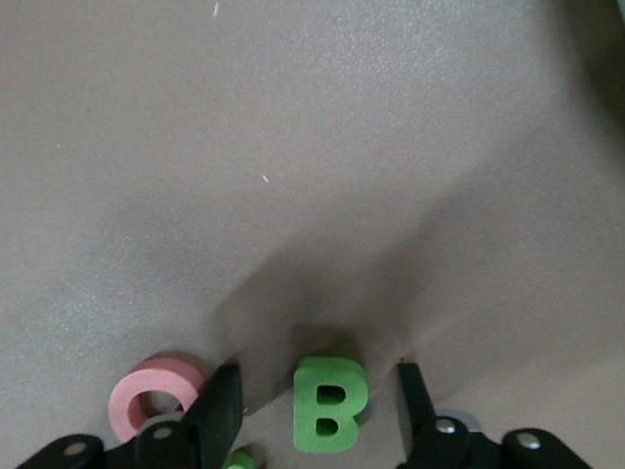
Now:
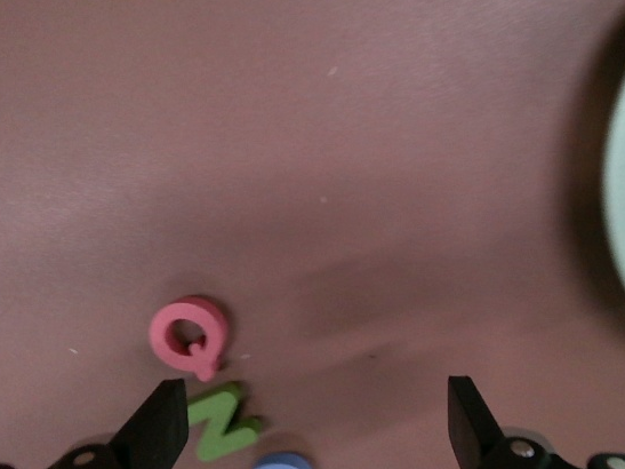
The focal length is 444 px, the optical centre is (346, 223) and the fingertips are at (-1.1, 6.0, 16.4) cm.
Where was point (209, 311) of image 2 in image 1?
[178, 372]
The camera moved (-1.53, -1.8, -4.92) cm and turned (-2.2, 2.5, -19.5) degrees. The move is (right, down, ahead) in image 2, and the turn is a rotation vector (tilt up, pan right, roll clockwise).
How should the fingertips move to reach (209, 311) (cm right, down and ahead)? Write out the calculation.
Same point in image 1: (178, 372)
Lens distortion: small
Without the rotation = (178, 372) rotated by (2.2, -2.5, 19.5) degrees = (120, 288)
Shift in x = 120 - 209 = -89 px
Pixels from centre = 120 - 346 = -226 px
Depth = (focal length × move right - pixels from centre × move ahead) / shift = (444 × (-1.53) - (-226) × (-4.92)) / (-89) = (-679.32 - 1111.92) / (-89) = -1791.24 / (-89) = 20.1 cm
Right of the camera = (x - centre x) × depth / focal length = (209 - 346) × 20.1 / 444 = -6.2 cm
Down from the camera = (y - centre y) × depth / focal length = (311 - 223) × 20.1 / 444 = 4.0 cm
From the fingertips = (right, down, depth) - fingertips = (-6.2, 4.0, 20.1) - (-1.1, 6.0, 16.4) = (-5.1, -2.0, 3.7) cm
Would closing now pinch that exact spot? no
